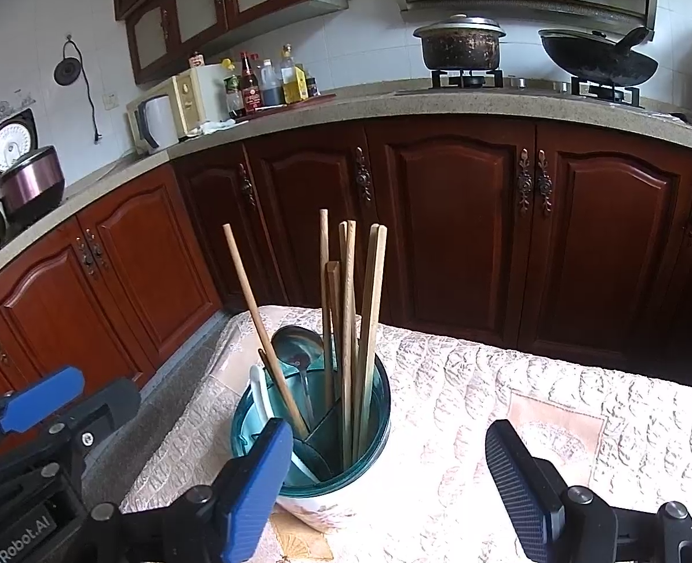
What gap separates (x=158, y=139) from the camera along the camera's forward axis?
1176 millimetres

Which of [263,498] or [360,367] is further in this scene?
[360,367]

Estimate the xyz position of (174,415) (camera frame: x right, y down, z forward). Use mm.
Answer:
(-625, 450, 1102)

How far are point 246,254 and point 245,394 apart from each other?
1040 mm

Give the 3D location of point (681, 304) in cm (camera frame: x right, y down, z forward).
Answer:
(84.5, 2.2, 60.4)

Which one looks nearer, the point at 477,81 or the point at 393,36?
the point at 477,81

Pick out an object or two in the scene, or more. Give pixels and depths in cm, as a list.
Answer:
- metal spoon [299, 353]: 26.2 cm

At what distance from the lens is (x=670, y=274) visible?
0.595 meters

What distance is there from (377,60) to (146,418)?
1.596m

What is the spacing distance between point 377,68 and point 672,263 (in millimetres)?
1196

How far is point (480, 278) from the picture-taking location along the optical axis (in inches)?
35.01

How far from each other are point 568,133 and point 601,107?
0.099m

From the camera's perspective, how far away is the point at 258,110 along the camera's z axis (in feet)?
3.954

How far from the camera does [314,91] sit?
1224 mm

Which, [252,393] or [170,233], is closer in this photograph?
[252,393]

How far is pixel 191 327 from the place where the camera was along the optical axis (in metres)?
1.356

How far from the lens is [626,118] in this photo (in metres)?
0.493

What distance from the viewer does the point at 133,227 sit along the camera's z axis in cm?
106.6
